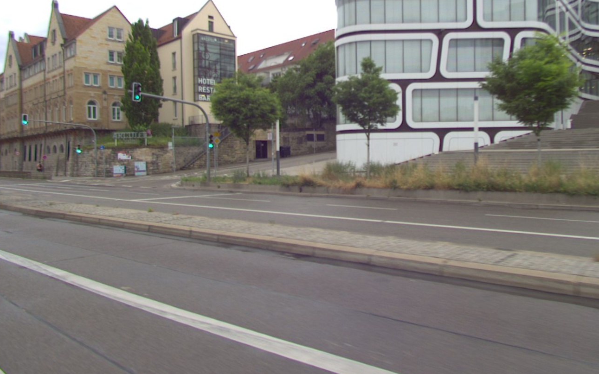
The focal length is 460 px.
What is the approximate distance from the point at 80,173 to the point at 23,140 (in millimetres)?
21777

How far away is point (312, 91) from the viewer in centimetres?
6019

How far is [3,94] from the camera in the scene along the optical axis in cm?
8102

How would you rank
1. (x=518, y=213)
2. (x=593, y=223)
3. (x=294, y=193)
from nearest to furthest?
(x=593, y=223), (x=518, y=213), (x=294, y=193)

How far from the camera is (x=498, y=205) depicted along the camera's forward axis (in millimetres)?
16405

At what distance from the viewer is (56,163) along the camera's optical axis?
5937cm

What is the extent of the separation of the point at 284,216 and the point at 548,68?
1123 cm

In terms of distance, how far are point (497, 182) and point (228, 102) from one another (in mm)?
16208

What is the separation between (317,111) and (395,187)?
147ft

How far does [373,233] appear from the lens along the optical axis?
984cm

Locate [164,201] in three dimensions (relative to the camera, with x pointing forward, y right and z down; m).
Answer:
(20.70, -5.92, 0.61)

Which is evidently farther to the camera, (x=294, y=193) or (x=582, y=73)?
(x=294, y=193)

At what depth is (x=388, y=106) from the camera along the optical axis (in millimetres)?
22894

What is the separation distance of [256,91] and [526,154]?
17.6 metres

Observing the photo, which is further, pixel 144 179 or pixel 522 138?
pixel 144 179

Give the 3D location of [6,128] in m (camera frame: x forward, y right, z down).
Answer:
(77.66, -47.91, -9.43)

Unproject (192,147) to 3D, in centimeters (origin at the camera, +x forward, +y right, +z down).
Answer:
(5281, -1202, -442)

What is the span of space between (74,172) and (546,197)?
5234 centimetres

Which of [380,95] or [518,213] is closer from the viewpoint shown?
[518,213]

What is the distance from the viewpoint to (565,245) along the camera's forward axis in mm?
7974

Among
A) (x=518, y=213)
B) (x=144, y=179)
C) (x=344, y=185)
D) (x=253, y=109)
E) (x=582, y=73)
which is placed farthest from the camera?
(x=144, y=179)

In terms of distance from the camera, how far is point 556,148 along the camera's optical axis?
96.8 feet

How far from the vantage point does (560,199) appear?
1572 cm
